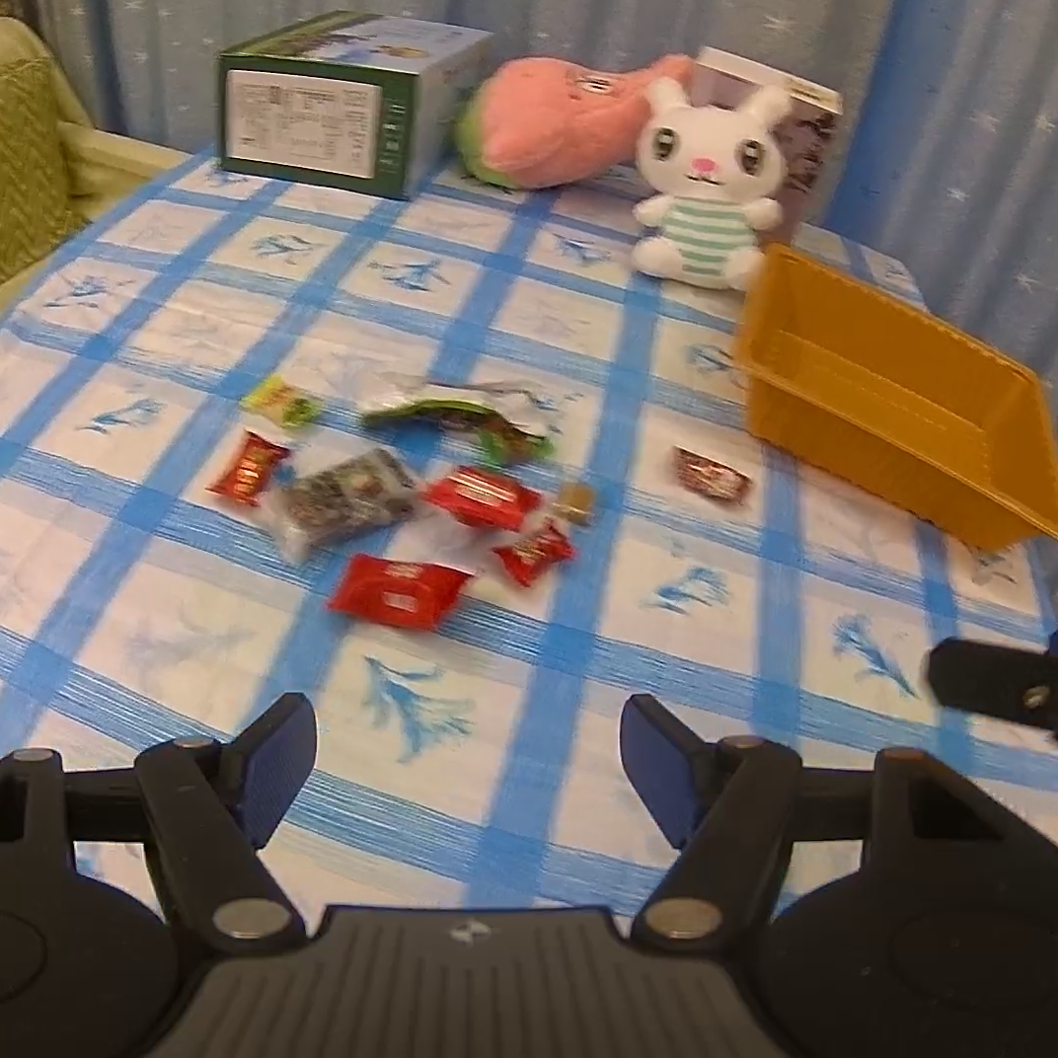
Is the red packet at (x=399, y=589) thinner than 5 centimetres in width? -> Yes
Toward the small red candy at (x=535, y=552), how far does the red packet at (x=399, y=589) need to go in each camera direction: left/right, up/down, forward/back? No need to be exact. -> 7 centimetres right, 2 centimetres up, 4 centimetres forward
